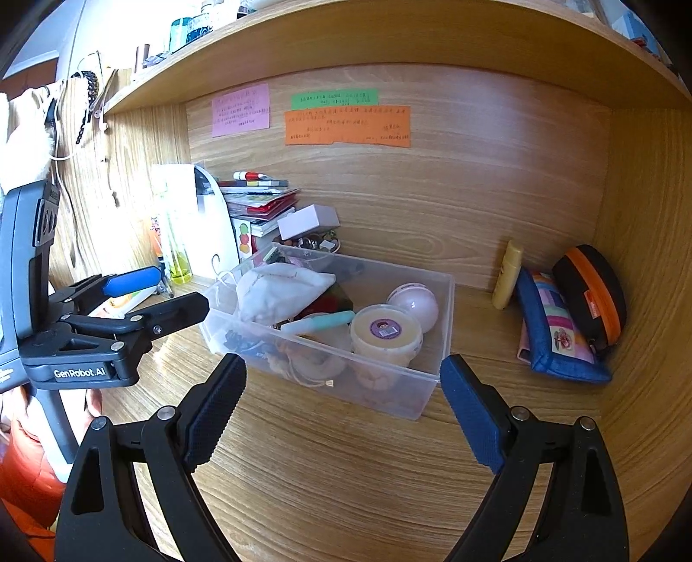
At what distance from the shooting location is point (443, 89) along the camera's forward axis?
10.87 inches

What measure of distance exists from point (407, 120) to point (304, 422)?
401 millimetres

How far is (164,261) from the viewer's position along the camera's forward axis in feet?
1.519

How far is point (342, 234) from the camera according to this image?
1.504 feet

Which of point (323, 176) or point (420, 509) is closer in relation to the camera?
point (420, 509)

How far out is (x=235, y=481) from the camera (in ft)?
0.562

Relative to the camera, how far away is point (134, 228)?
402 mm

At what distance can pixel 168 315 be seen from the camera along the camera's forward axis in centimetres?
12.5

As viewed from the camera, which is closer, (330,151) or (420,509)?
(420,509)

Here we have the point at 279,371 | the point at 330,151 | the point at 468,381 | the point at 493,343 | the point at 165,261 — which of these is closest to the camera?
the point at 468,381

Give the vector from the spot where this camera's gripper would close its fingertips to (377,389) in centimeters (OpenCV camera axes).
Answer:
(2.9, 5.0, 8.7)

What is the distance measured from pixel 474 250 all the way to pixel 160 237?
1.862ft

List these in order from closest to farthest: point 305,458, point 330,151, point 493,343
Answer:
point 305,458 → point 493,343 → point 330,151

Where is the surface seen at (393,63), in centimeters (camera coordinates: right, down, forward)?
(7.2, -31.9, 27.6)

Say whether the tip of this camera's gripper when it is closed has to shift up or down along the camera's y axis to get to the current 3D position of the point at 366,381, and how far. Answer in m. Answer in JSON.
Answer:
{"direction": "down", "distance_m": 0.043}

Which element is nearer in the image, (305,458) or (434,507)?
(434,507)

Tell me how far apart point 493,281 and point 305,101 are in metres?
0.426

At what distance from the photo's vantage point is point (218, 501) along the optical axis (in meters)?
0.152

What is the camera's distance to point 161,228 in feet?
1.363

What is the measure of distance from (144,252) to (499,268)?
666 millimetres

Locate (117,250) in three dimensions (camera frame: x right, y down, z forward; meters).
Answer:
(-0.431, -0.073, 0.375)

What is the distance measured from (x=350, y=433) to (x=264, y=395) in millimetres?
98

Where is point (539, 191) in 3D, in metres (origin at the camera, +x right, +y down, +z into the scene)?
(0.287, -0.141, 0.294)

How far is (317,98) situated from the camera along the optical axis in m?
0.345

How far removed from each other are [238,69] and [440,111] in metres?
0.293

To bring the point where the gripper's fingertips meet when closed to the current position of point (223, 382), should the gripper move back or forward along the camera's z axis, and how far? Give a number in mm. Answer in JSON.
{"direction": "back", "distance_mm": 45}

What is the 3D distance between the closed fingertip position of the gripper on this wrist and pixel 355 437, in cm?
13.2
